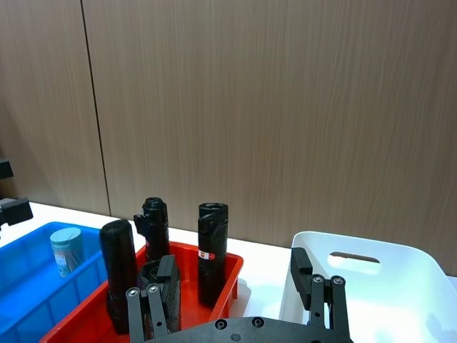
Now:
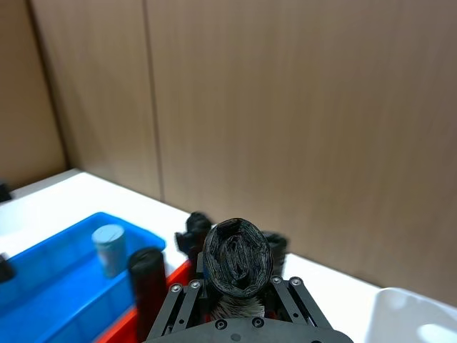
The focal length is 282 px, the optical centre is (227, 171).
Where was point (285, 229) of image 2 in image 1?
hidden
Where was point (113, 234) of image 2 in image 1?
[71, 234]
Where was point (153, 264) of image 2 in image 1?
[123, 229]
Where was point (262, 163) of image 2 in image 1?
[200, 163]
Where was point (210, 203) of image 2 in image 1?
hidden
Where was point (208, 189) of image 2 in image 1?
[154, 195]
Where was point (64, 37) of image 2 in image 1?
[1, 66]
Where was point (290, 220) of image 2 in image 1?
[229, 209]
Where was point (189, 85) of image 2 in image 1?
[132, 103]
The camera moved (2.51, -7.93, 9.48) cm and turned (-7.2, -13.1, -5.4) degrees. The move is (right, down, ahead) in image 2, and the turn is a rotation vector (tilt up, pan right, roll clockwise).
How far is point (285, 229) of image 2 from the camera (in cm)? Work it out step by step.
Match in image 1: hidden, so can't triangulate
Depth ≈ 54.2 cm
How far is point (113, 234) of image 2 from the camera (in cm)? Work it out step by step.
Match in image 1: (71, 234)
Lens distortion: small
With the camera's turn undone = (71, 234) rotated by (7.2, 13.1, 5.4) degrees = (146, 183)
Disparity in y = 183 - 234 = -51 px
Pixels from centre = 183 - 171 = 12 px
Depth = (focal length * move down - pixels from centre * move ahead) / disparity = (282 * (-7.93) - 12 * 9.48) / (-51) = (-2236.26 - 113.76) / (-51) = -2350.02 / (-51) = 46.1 cm
